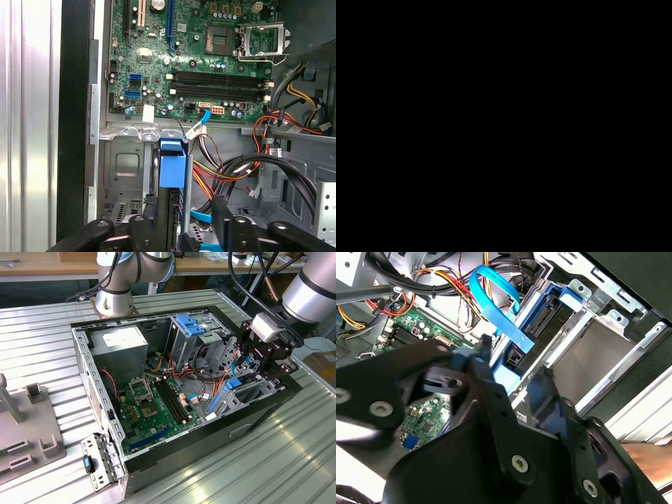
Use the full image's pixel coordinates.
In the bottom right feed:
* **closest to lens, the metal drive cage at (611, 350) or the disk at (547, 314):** the disk
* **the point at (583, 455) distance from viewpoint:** 0.081 metres
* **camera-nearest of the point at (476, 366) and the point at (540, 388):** the point at (476, 366)
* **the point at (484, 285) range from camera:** 0.232 metres
